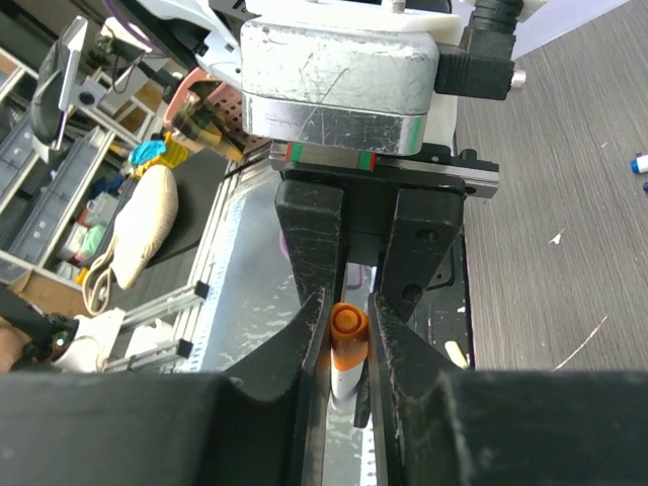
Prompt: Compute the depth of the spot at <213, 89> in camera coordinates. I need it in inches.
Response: ~34.7 in.

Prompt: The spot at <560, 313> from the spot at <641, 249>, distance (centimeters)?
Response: ~9.1 cm.

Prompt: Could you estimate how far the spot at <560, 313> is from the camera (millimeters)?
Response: ~393 mm.

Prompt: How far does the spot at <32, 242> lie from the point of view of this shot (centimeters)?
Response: ~315.3 cm.

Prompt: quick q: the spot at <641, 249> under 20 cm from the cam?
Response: No.

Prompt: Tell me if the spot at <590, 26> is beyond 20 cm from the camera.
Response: Yes.

